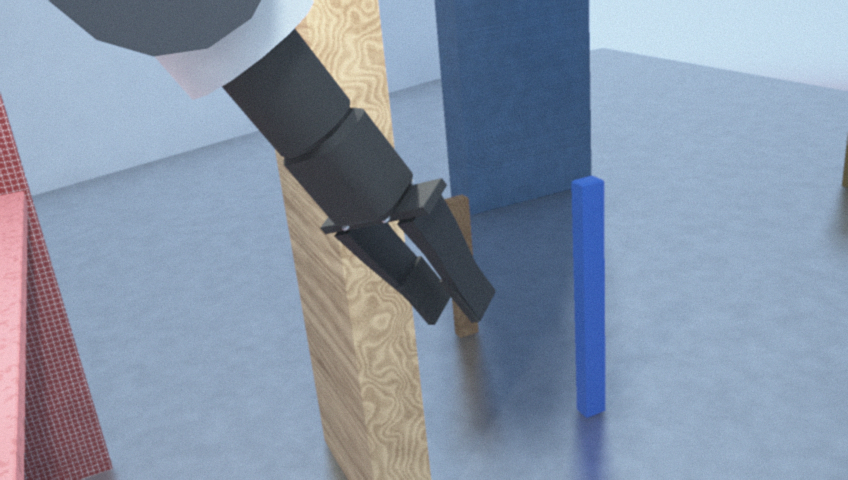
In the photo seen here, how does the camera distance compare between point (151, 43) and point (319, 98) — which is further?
point (319, 98)

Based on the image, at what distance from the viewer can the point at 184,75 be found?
0.379 meters

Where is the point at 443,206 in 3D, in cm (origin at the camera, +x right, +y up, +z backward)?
(1.1, 1.9, -44.5)

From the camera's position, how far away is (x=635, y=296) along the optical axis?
2.372m

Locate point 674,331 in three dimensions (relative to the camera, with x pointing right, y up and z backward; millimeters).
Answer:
(681, -249, -2166)

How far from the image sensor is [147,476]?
1.800m

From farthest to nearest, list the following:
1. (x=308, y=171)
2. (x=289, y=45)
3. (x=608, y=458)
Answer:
(x=608, y=458) > (x=308, y=171) > (x=289, y=45)

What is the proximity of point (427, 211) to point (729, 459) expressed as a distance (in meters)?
1.483

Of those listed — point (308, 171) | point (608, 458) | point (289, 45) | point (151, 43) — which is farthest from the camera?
point (608, 458)

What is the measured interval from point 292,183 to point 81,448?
0.822 meters

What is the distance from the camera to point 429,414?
6.294ft

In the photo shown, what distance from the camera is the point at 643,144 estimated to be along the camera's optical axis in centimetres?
375.1

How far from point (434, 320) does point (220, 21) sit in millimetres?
231

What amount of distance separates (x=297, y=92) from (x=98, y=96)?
401.0 cm

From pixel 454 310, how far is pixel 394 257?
175.1 centimetres

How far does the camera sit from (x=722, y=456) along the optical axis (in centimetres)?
168.1

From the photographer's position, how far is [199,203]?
355.9 centimetres

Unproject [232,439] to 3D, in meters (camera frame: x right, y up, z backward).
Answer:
(-0.456, -0.475, -1.899)

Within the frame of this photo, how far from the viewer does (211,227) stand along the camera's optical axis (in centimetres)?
325.9

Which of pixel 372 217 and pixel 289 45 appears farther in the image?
pixel 372 217

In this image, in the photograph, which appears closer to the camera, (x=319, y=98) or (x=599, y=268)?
(x=319, y=98)

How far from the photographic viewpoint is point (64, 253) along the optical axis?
123.69 inches

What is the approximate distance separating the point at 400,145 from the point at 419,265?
367.0 centimetres
